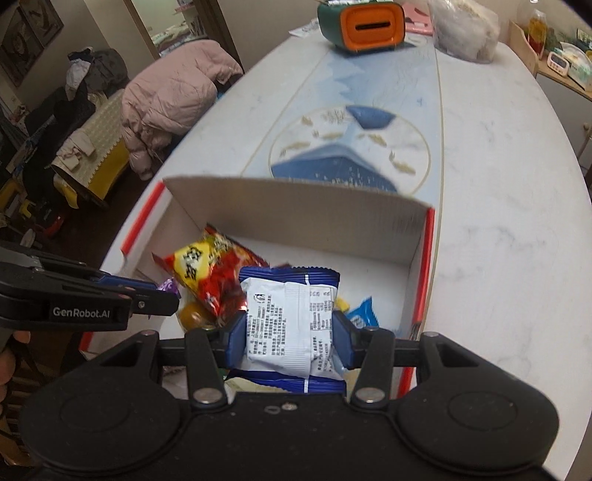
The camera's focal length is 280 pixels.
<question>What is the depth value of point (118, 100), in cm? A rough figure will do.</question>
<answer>139</answer>
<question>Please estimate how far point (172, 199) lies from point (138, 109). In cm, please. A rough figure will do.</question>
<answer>94</answer>
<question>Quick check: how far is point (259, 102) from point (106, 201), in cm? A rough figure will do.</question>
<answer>166</answer>
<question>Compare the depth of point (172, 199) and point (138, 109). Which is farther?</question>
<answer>point (138, 109)</answer>
